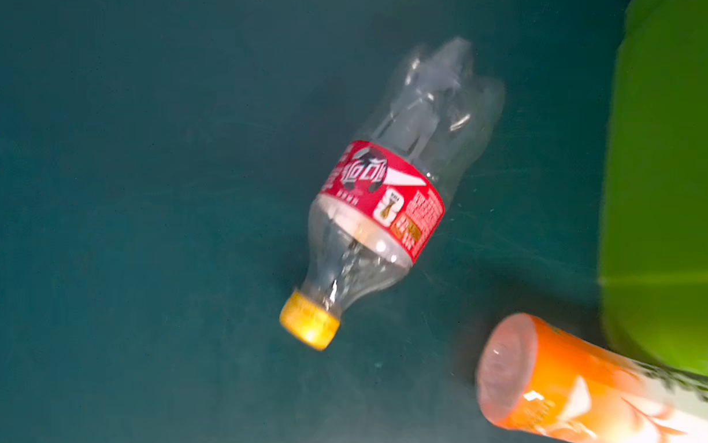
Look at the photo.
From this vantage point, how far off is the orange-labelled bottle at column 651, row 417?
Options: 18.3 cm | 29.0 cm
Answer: 18.3 cm
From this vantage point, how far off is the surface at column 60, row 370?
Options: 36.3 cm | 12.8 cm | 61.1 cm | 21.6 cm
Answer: 21.6 cm
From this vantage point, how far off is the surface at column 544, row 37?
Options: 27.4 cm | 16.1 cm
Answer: 27.4 cm
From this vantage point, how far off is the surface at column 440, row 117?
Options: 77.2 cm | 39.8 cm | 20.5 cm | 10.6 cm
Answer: 20.5 cm
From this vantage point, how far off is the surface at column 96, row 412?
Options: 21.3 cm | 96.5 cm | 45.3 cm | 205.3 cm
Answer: 21.3 cm
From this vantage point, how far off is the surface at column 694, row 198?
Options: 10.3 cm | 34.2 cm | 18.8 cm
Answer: 18.8 cm
